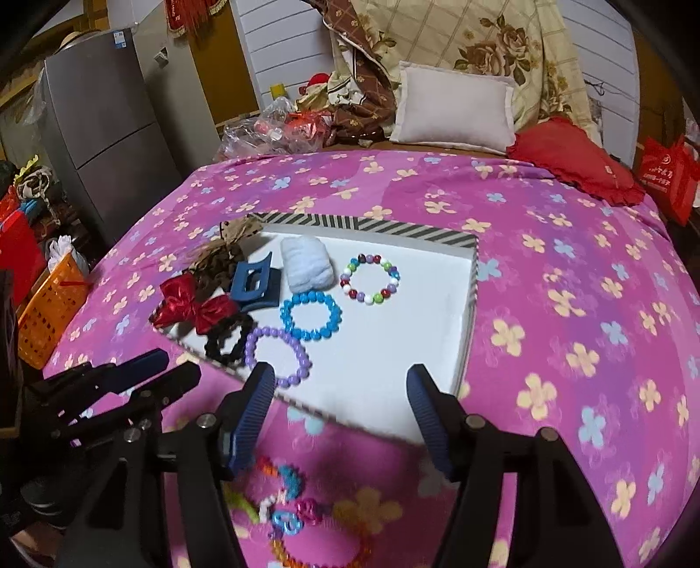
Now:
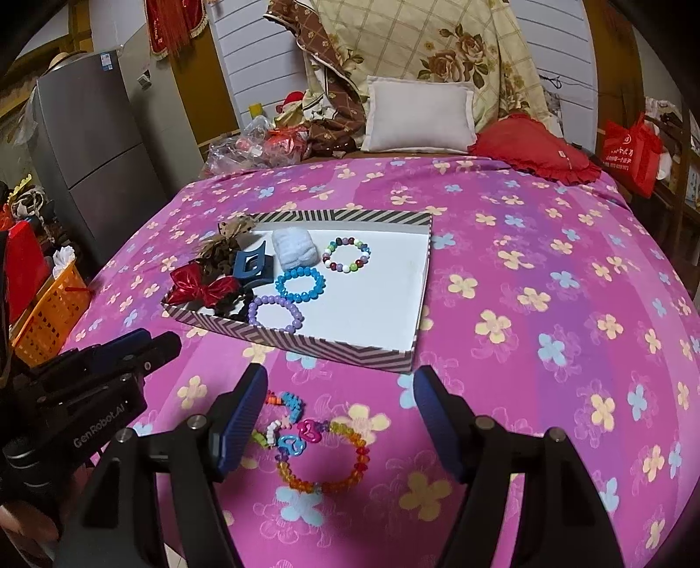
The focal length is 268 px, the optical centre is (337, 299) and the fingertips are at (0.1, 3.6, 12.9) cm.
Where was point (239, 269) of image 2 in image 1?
[238, 287]
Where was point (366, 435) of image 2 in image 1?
[373, 524]
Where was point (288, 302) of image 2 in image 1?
[294, 339]
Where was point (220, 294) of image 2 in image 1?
[215, 317]
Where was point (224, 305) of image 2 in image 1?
[217, 333]
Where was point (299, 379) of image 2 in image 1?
[300, 446]
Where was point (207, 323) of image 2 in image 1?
[197, 356]
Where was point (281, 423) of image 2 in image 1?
[276, 498]
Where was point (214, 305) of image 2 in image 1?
[206, 331]
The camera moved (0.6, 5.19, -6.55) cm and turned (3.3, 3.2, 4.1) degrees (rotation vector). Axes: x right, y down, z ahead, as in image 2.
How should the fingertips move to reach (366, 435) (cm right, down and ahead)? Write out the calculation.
Same point in image 1: (373, 524)
Lens distortion: too large to triangulate
Depth by eye ≈ 19.3 cm
Right of the camera ≈ 2.3 cm
Down from the camera ≈ 10.9 cm
From the fingertips = (right, down, depth) - fingertips = (2.3, 10.9, 19.3) - (0.1, 3.6, 12.9) = (2.2, 7.3, 6.4) cm
Between the fingers? no
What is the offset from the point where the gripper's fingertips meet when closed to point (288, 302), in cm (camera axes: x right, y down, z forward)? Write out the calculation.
Same point in image 1: (294, 339)
Lens distortion: small
Corrected for the turn = (294, 339) rotated by (-3.3, -3.2, -4.1) degrees = (282, 359)
Disparity in y = 359 - 302 = 57 px
Pixels from centre = 359 - 299 = 60 px
Depth = (focal length * move down - pixels from centre * move ahead) / disparity = (268 * 5.19 - 60 * (-6.55)) / 57 = (1390.92 - (-393)) / 57 = 1783.92 / 57 = 31.3 cm
Right of the camera = (x - centre x) * depth / focal length = (288 - 337) * 31.3 / 268 = -5.7 cm
Down from the camera = (y - centre y) * depth / focal length = (302 - 299) * 31.3 / 268 = 0.4 cm
From the fingertips = (right, down, depth) - fingertips = (-5.7, 0.4, 31.3) - (0.1, 3.6, 12.9) = (-5.8, -3.2, 18.4) cm
Between the fingers? no
